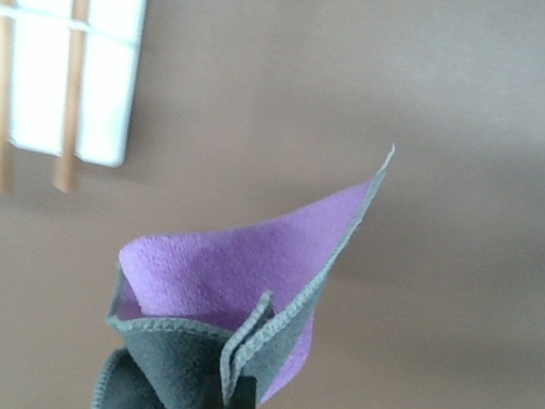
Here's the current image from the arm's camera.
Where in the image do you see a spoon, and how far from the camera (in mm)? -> I'd need a view that shows the spoon, and this one doesn't.
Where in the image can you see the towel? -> (x=231, y=284)
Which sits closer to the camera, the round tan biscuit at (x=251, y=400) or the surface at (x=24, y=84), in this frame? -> I can't spot any round tan biscuit.
